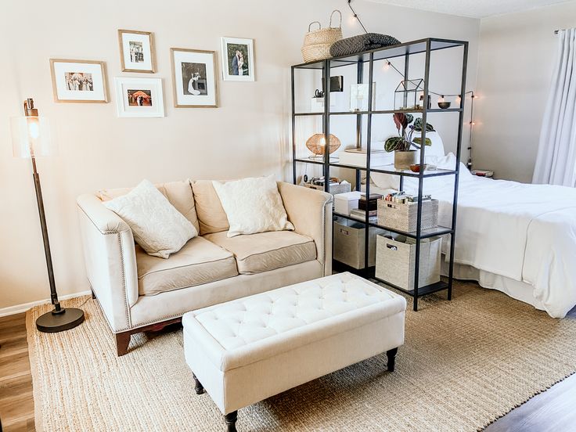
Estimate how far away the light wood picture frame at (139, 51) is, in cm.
316.2
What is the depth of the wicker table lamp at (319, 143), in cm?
386.2
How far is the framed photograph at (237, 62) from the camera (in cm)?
355.9
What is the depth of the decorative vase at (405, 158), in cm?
291.2
